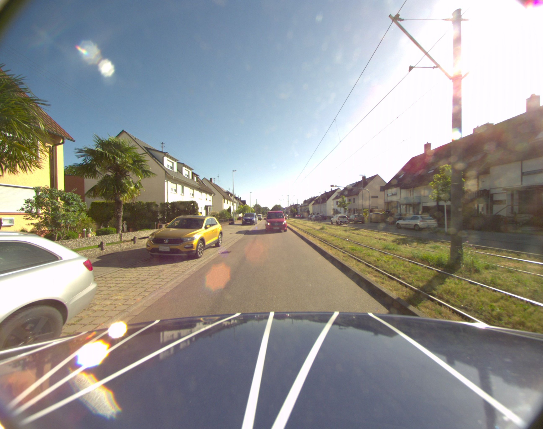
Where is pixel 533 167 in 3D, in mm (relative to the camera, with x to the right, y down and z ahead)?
(22762, -4316, 16653)

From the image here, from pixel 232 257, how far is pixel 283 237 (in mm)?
6019

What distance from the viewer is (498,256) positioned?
6813 mm

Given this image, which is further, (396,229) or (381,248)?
(396,229)

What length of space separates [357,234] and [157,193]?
69.4 ft

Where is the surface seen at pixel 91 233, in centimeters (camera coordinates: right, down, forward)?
(-1043, 94, 1095)

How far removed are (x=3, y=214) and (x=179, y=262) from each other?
9140 mm

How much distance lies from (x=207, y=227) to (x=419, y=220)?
1851cm

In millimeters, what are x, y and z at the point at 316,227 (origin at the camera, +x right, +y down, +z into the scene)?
(4754, 1171, 20547)

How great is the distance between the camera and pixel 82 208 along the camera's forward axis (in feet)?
24.0

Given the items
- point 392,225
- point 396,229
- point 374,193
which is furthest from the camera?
point 374,193

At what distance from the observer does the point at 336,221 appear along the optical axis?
28371 mm

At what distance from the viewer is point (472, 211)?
2016 cm

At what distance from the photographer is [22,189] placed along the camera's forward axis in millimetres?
9277

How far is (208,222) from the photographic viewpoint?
841 centimetres

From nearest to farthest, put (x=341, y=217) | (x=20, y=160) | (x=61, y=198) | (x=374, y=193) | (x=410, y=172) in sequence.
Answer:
(x=20, y=160), (x=61, y=198), (x=341, y=217), (x=410, y=172), (x=374, y=193)

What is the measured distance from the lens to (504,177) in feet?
61.2

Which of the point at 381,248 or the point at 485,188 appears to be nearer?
the point at 381,248

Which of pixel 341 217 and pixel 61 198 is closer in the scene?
pixel 61 198

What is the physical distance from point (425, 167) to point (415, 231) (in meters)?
19.5

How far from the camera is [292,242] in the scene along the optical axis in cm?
1093

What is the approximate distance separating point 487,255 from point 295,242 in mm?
7753

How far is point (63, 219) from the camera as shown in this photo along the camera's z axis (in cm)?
659
